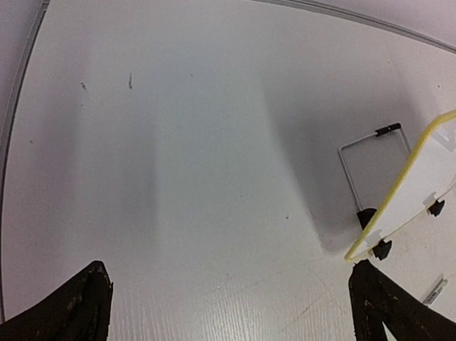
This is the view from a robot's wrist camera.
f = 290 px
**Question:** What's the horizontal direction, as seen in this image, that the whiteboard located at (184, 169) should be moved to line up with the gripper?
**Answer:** right

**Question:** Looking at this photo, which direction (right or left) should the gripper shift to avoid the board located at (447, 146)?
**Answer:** left

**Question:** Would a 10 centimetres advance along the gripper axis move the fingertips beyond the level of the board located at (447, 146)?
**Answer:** no

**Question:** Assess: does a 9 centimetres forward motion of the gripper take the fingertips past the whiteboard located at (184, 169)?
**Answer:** no

